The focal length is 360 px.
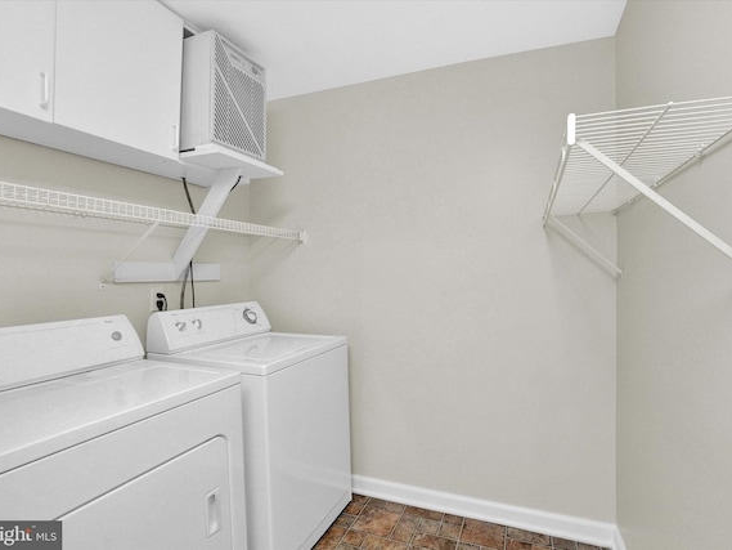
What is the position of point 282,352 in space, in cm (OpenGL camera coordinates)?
(-39, -36, -173)

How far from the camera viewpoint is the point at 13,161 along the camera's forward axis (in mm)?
1437

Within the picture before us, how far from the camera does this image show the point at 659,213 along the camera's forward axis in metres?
1.18

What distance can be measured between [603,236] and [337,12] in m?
1.64

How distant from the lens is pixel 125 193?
1.83 m

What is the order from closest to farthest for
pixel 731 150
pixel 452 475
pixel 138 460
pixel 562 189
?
pixel 731 150
pixel 138 460
pixel 562 189
pixel 452 475

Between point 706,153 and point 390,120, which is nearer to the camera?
point 706,153

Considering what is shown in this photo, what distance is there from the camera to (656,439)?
4.00 feet

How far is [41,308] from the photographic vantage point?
59.6 inches

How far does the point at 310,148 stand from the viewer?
238 centimetres

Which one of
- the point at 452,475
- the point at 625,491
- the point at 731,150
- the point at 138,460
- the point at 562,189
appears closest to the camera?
the point at 731,150

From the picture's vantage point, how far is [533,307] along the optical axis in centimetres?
186

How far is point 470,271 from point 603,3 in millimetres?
1324

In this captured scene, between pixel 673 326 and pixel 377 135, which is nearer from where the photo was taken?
pixel 673 326

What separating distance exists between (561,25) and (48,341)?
251cm

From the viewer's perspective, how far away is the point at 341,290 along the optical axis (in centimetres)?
231

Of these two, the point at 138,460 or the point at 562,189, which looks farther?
the point at 562,189

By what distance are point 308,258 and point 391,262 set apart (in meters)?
0.58

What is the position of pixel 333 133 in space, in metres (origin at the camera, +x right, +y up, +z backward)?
(-0.20, 0.90, -2.32)

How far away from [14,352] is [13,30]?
101 centimetres

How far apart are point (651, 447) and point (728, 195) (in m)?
0.95

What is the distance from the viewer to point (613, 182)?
124 centimetres

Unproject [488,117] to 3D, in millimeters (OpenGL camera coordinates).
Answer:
(669, 854, -1940)
